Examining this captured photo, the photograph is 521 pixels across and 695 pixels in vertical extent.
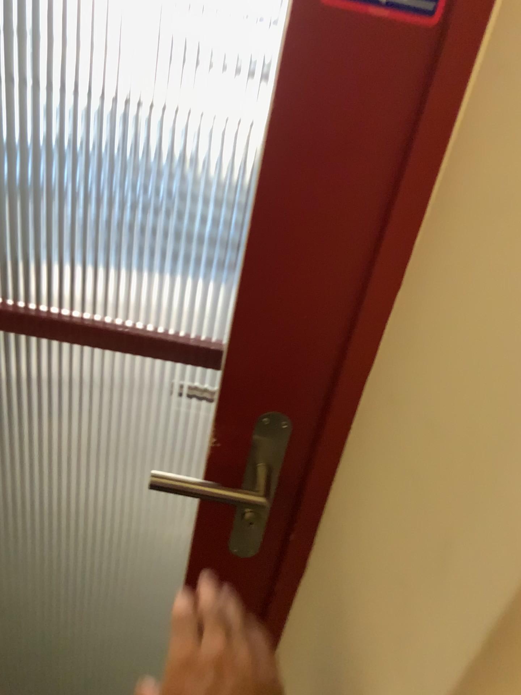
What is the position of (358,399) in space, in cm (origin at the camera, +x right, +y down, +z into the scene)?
(10, 5, 58)

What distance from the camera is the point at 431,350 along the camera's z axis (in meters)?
0.40

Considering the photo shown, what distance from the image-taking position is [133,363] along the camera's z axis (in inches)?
100

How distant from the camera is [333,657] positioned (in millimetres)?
509

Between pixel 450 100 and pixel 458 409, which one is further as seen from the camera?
pixel 450 100

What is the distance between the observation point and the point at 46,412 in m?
2.15

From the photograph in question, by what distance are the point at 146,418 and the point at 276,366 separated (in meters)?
1.73

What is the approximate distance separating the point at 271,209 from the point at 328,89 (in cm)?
11

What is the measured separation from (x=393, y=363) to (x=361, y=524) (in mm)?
142

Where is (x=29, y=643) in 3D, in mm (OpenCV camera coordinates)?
(-576, 740, 1433)

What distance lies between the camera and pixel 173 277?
1479 millimetres

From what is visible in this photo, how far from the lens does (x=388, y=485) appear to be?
44 cm

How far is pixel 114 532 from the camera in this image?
1.76 meters

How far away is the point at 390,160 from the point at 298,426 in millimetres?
289

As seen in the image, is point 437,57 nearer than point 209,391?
Yes

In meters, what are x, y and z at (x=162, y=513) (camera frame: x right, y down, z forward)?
(-0.32, 0.54, 1.85)

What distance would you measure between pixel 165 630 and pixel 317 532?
1.07 m

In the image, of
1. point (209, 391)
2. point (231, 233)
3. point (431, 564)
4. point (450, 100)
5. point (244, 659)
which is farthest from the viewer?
point (209, 391)

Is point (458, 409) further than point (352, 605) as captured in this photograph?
No

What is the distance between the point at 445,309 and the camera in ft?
1.28

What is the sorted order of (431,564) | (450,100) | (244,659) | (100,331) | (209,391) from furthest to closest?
1. (209,391)
2. (244,659)
3. (100,331)
4. (450,100)
5. (431,564)

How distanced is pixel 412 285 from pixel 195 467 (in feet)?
5.65

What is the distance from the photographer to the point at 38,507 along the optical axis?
70.6 inches
